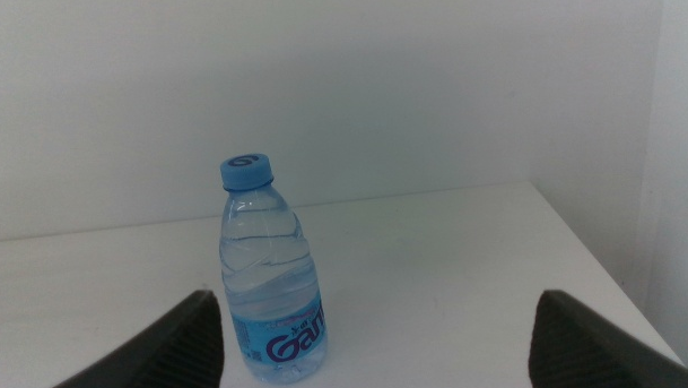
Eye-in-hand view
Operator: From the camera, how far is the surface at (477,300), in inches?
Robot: 17.2
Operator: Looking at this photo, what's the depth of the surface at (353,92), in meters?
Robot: 0.607
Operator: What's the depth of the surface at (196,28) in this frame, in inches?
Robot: 22.7
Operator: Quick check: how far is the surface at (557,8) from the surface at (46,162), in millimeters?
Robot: 633
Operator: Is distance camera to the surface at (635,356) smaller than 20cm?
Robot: yes
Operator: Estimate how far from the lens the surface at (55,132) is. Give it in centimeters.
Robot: 62.5
